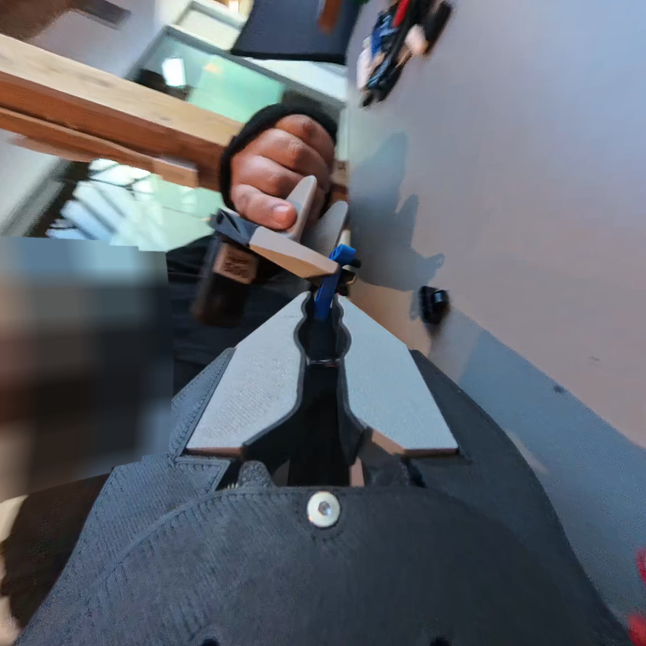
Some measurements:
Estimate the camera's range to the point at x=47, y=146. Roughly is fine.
85cm
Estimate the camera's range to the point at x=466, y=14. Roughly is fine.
18cm
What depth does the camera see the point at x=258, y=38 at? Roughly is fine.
89cm
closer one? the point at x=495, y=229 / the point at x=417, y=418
the point at x=417, y=418
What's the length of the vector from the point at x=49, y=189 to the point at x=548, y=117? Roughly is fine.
332cm
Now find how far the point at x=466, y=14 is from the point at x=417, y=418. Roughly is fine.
26cm
